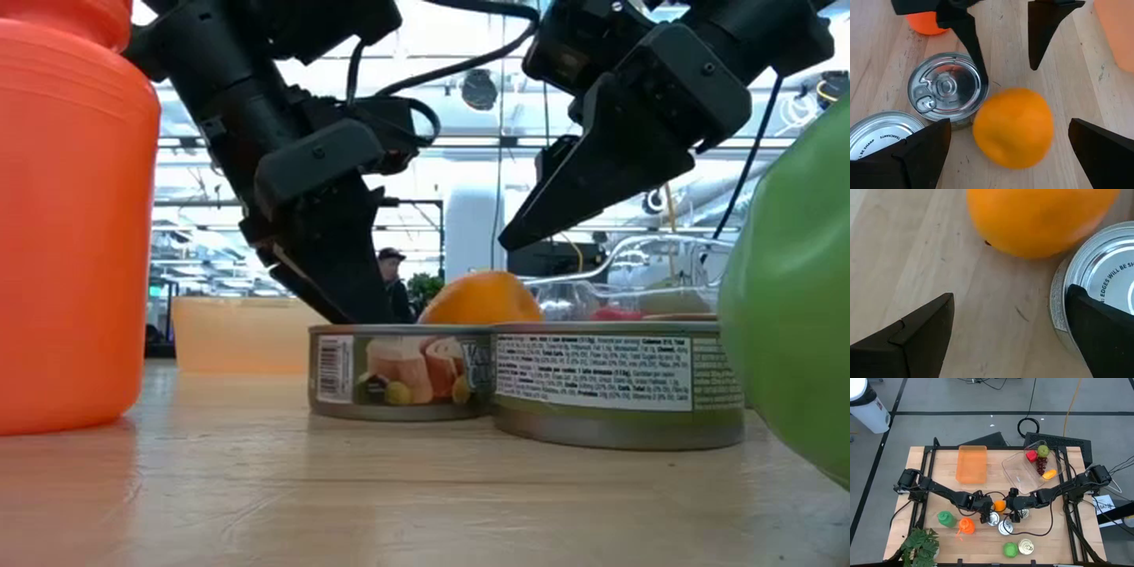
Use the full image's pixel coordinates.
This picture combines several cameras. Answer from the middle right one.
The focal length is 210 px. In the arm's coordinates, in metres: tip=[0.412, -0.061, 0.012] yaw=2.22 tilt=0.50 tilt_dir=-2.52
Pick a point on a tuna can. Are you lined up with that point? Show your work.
Tuna can: pixel (1132, 292)
Spot straight below the gripper: (1005, 298)
Gap right in the image ≈ 0.063 m
Gap up in the image ≈ 0.002 m
Image right, in the arm's axes = (cos(yaw), sin(yaw)) = (cos(2.22), sin(2.22)) = (-0.605, 0.797)
Image up, in the arm's axes = (-sin(yaw), cos(yaw)) = (-0.797, -0.605)
Move = gap right × image right + gap up × image up = 0.063 × (-0.605, 0.797) + 0.002 × (-0.797, -0.605) = (-0.040, 0.049) m
New position = tip + move = (0.412, -0.061) + (-0.040, 0.049) = (0.372, -0.012) m
Length of the move = √((-0.040)² + 0.049²) = 0.063 m
Lined up (within 0.02 m)? 0.063 ≥ 0.02, so no
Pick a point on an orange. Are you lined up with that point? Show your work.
Orange: pixel (1044, 197)
Spot straight below the gripper: (1005, 298)
Gap right in the image ≈ 0.013 m
Gap up in the image ≈ 0.042 m
Image right, in the arm's axes = (cos(yaw), sin(yaw)) = (cos(2.22), sin(2.22)) = (-0.605, 0.797)
Image up, in the arm's axes = (-sin(yaw), cos(yaw)) = (-0.797, -0.605)
Move = gap right × image right + gap up × image up = 0.013 × (-0.605, 0.797) + 0.042 × (-0.797, -0.605) = (-0.041, -0.015) m
New position = tip + move = (0.412, -0.061) + (-0.041, -0.015) = (0.371, -0.076) m
Length of the move = √((-0.041)² + (-0.015)²) = 0.044 m
Lined up (within 0.02 m)? 0.044 ≥ 0.02, so no
